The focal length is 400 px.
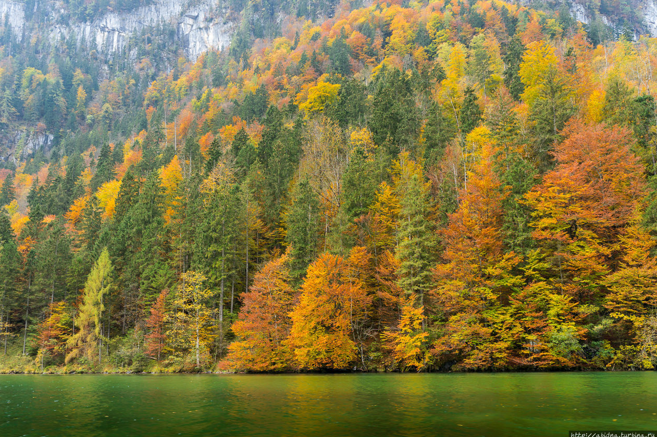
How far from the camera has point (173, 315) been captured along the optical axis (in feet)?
160

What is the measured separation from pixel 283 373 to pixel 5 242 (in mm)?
57329

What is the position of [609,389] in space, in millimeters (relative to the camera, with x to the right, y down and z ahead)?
(14436, 8826, 20726)

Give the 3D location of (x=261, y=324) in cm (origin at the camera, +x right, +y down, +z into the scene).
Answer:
(-713, 1133, 4290)

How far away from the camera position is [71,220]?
256 ft

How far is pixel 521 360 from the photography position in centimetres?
3517

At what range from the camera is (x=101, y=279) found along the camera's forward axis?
183 feet

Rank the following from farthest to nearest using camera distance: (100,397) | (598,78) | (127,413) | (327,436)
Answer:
(598,78) > (100,397) > (127,413) > (327,436)

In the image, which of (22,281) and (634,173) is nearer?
(634,173)

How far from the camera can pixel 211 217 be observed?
172ft

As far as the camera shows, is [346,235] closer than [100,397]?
No

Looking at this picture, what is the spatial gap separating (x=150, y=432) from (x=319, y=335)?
2810 centimetres

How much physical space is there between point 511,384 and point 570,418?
1131 centimetres

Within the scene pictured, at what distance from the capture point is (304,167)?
57719 mm

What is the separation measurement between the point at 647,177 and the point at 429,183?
20.7m

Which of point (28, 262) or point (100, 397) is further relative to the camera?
point (28, 262)

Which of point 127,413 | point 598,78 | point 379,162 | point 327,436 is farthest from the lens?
point 598,78

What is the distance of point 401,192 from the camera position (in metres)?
47.1

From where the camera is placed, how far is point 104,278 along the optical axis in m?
56.2

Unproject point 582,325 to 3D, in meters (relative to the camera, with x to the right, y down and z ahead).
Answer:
(22.16, 9.35, 35.19)

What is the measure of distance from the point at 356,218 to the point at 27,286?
5492cm

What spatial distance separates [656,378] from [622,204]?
17888mm

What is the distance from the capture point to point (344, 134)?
193 ft
